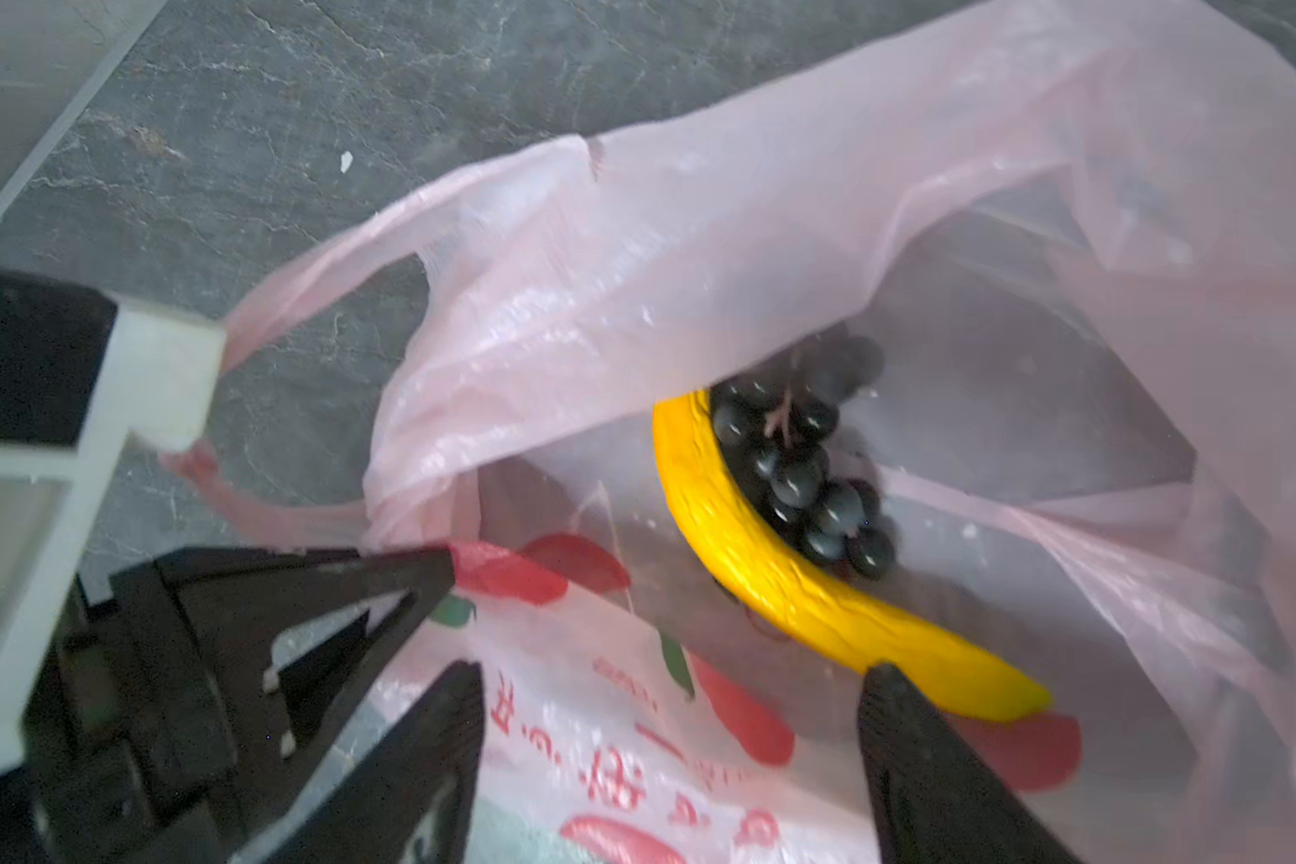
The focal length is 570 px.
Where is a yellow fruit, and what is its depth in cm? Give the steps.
Location: (823, 613)
Opposite edges: (654, 435), (976, 718)
Span in the image = √((976 - 654)² + (718 - 435)²) = 429 px
Physical span ≈ 15.3 cm
Distance = focal length × physical span / span in the image = 570 × 15.3 / 429 = 20.3 cm
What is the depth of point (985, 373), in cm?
23.9
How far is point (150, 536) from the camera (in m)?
0.266
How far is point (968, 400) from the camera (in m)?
0.238
